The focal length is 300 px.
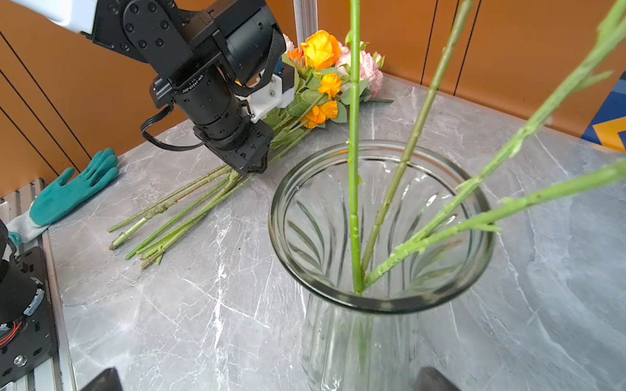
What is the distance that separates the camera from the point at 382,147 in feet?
0.60

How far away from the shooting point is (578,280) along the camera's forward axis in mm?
355

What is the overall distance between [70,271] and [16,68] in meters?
0.36

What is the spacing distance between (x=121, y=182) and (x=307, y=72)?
397 millimetres

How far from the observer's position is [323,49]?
1.775 ft

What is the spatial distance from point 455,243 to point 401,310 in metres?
0.05

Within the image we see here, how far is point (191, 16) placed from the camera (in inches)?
11.02

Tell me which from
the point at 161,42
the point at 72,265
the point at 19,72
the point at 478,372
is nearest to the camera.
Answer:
the point at 161,42

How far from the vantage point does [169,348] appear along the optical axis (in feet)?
1.02

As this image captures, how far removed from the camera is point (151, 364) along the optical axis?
0.982 ft

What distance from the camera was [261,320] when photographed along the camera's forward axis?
1.086 ft

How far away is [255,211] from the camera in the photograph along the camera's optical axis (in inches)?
17.63

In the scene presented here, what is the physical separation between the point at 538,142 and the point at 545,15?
0.556ft

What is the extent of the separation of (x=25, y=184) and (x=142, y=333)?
1.608 feet

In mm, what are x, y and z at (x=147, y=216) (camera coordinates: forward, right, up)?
(444, -269, -32)

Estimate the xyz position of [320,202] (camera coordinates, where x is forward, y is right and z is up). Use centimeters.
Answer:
(18.1, 0.3, -0.4)

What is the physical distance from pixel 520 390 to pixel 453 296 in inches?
9.81

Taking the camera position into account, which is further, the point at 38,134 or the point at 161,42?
the point at 38,134

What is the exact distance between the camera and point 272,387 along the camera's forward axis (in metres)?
0.28

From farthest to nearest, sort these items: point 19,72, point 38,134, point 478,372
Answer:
point 38,134 > point 19,72 > point 478,372

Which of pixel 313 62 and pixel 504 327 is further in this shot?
pixel 313 62

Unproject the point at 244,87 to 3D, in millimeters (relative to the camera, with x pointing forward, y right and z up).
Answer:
(331, -79, 112)
